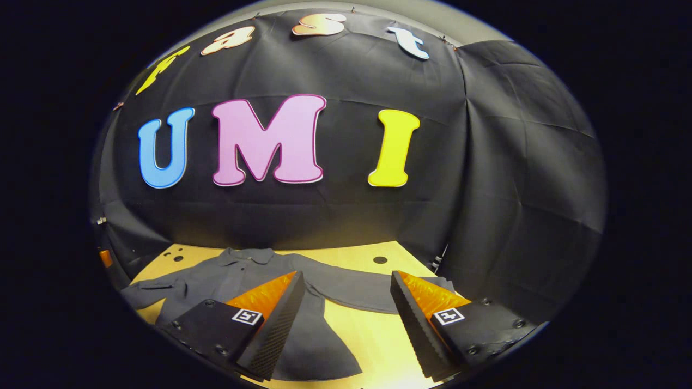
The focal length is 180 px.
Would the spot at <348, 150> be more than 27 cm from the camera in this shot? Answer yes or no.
yes
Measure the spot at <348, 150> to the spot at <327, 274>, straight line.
About 45.5 cm, straight-line.
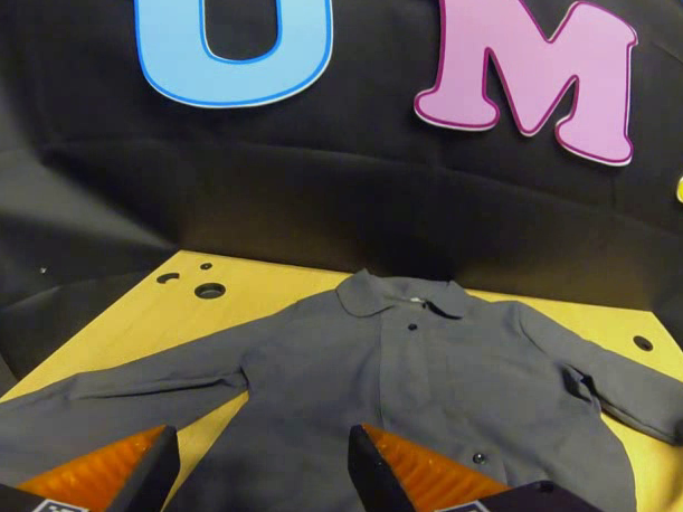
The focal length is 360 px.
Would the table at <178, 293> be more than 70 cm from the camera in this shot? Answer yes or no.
no
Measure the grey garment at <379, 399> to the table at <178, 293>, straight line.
About 40.1 cm, straight-line.
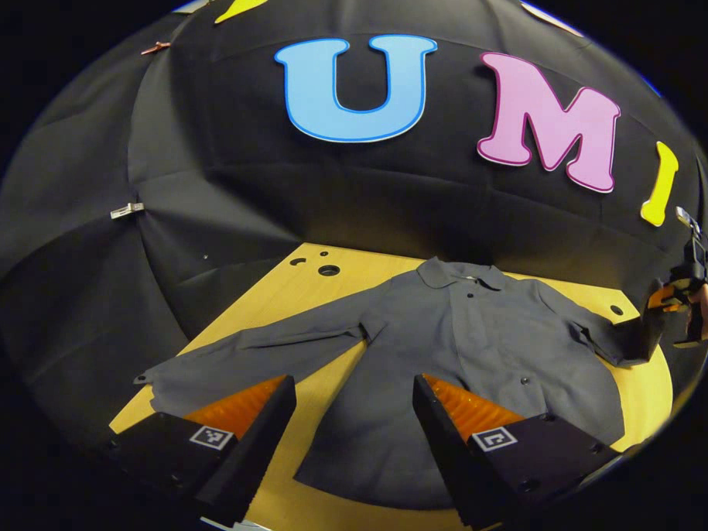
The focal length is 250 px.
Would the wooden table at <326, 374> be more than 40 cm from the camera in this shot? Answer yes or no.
no
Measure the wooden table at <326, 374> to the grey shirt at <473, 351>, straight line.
About 23.1 cm, straight-line.
